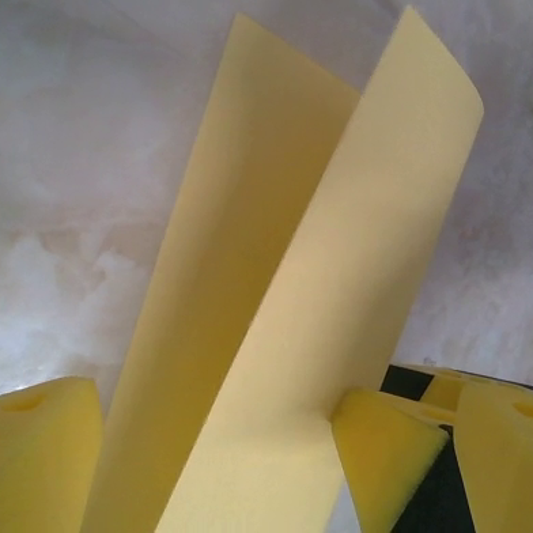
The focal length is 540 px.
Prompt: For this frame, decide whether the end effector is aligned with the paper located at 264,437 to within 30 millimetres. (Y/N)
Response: N

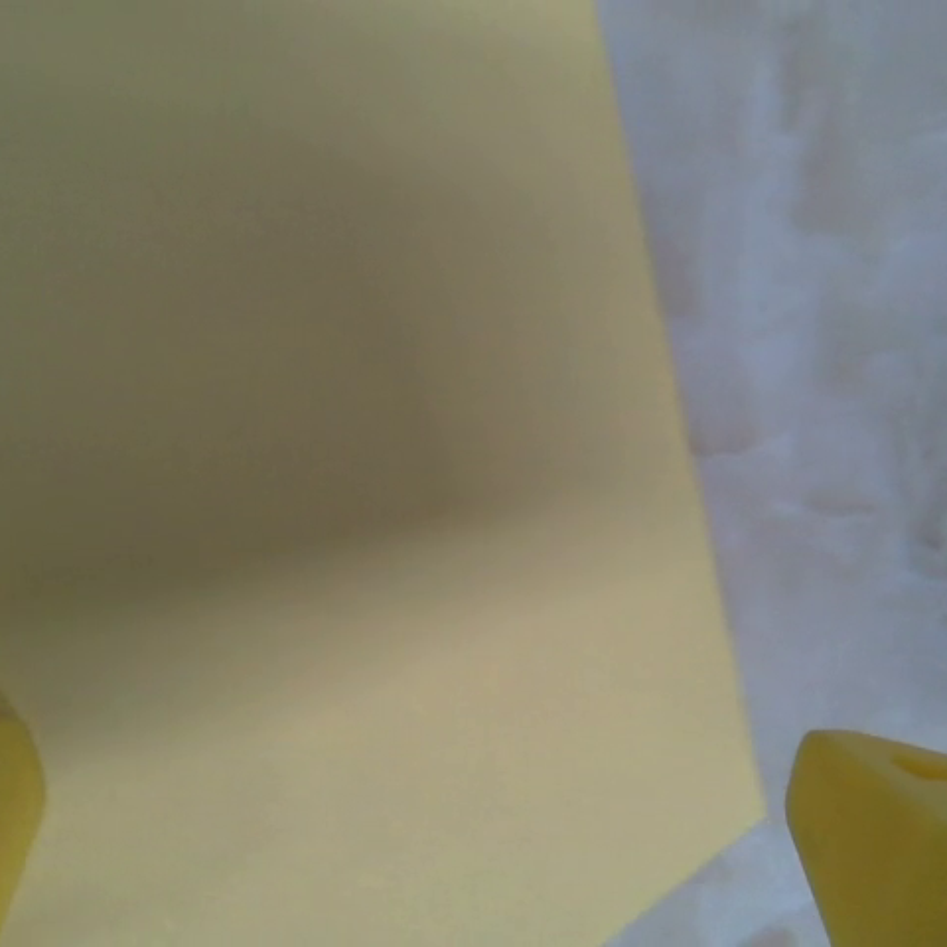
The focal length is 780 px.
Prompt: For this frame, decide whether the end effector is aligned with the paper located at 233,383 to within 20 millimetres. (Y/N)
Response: N

